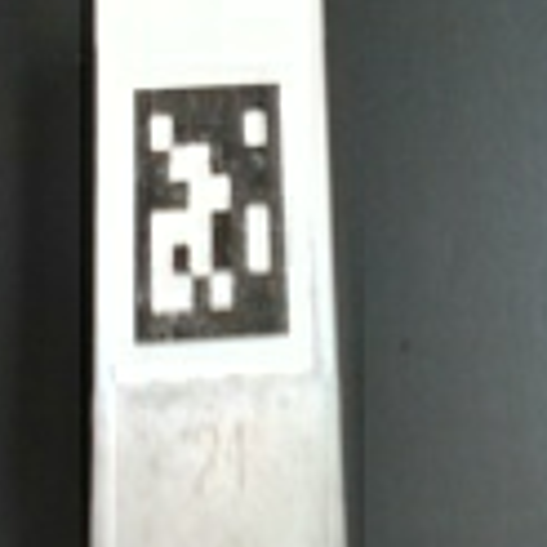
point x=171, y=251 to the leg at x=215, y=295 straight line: 6 mm
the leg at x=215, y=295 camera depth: 86 mm
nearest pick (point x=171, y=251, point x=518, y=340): Point x=171, y=251
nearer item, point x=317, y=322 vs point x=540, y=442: Point x=317, y=322
